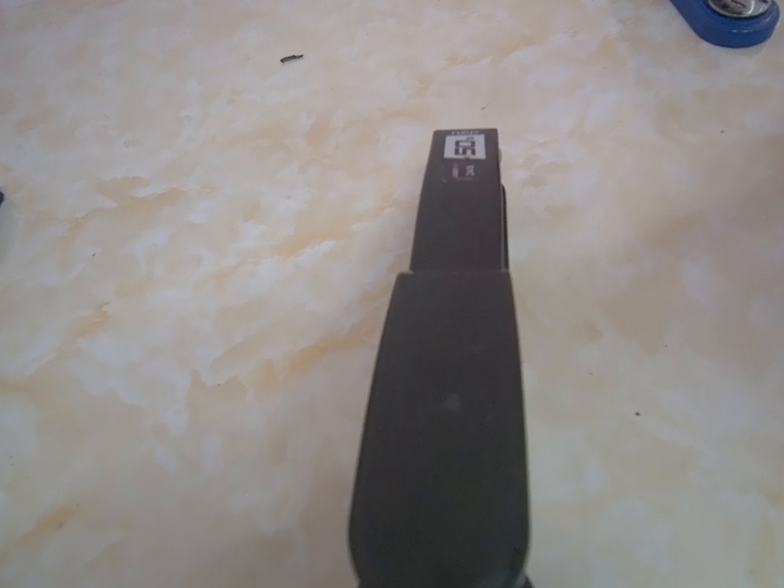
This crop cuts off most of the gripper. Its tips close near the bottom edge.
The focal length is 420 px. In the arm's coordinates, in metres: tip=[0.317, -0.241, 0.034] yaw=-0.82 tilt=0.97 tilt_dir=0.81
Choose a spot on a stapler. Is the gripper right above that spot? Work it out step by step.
Stapler: at (463, 583)
Going straight down, the gripper lands at: (439, 586)
Error right in the picture ≈ 0.008 m
Error up in the picture ≈ 0.000 m
Picture right, in the arm's axes = (cos(yaw), sin(yaw)) = (cos(-0.82), sin(-0.82)) = (0.682, -0.731)
Picture up, in the arm's axes = (-sin(yaw), cos(yaw)) = (0.731, 0.682)
Move = error right × picture right + error up × picture up = 0.008 × (0.682, -0.731) + 0.000 × (0.731, 0.682) = (0.005, -0.006) m
Goal = tip + move = (0.317, -0.241) + (0.005, -0.006) = (0.322, -0.247) m
Distance to move = √(0.005² + (-0.006)²) = 0.008 m
Lined up (within 0.02 m)? 0.008 < 0.02, so yes
